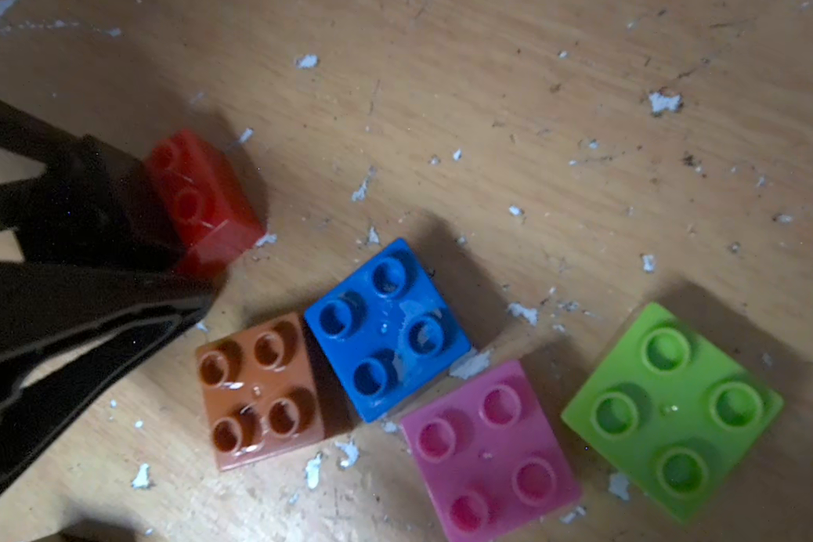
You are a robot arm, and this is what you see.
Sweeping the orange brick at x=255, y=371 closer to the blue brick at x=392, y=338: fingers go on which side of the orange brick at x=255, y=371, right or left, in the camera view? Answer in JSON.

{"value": "left"}

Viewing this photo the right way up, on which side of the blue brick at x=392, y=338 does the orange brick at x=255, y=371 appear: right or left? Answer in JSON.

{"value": "left"}

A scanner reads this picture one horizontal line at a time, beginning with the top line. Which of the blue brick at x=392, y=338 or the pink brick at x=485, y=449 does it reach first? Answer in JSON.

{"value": "the blue brick"}

